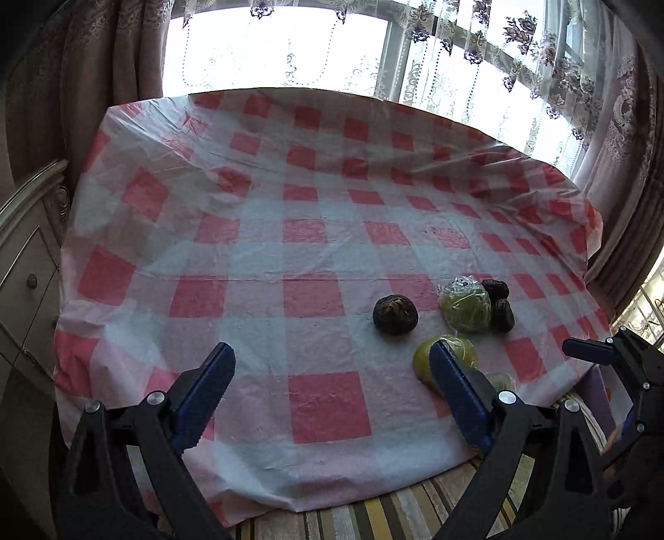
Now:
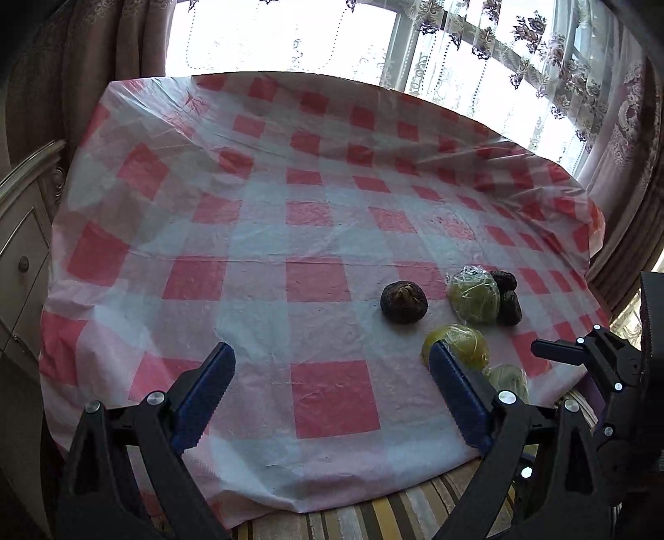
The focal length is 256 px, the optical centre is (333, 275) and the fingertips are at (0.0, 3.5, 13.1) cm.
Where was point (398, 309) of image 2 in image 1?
[388, 322]
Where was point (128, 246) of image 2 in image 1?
[134, 266]
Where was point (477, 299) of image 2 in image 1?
[467, 310]
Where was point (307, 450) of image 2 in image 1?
[303, 454]
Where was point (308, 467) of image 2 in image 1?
[304, 469]
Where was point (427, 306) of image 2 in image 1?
[417, 318]
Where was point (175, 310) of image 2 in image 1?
[180, 327]
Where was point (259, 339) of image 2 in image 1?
[258, 353]
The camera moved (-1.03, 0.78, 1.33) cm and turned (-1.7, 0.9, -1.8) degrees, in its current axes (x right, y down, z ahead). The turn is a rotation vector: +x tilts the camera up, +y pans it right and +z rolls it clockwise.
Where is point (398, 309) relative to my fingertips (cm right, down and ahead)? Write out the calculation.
Match in image 1: (388, 322)
Lens distortion: small
With the camera's turn undone = (388, 322) rotated by (1.7, -0.9, 1.8) degrees = (382, 316)
Parallax in x = 382 - 398 = -16 px
Pixels from centre = 382 - 333 = 49 px
Depth = (focal length * move right - pixels from centre * move ahead) / parallax = (256 * (-1.03) - 49 * 1.33) / (-16) = (-263.68 - 65.17) / (-16) = -328.85 / (-16) = 20.6 cm
Right of the camera = (x - centre x) * depth / focal length = (398 - 333) * 20.6 / 256 = 5.2 cm
Down from the camera = (y - centre y) * depth / focal length = (309 - 275) * 20.6 / 256 = 2.7 cm
Offset = (right, down, depth) - fingertips = (5.2, 2.7, 20.6) - (0.0, 3.5, 13.1) = (5.2, -0.8, 7.5) cm
Between the fingers? no
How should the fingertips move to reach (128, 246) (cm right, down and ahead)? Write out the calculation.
Match in image 1: (134, 266)
Lens distortion: too large to triangulate
Estimated depth ≈ 19.9 cm
Right of the camera ≈ -21.0 cm
Down from the camera ≈ -3.0 cm
Offset = (right, down, depth) - fingertips = (-21.0, -3.0, 19.9) - (0.0, 3.5, 13.1) = (-21.0, -6.5, 6.8) cm
Between the fingers? no
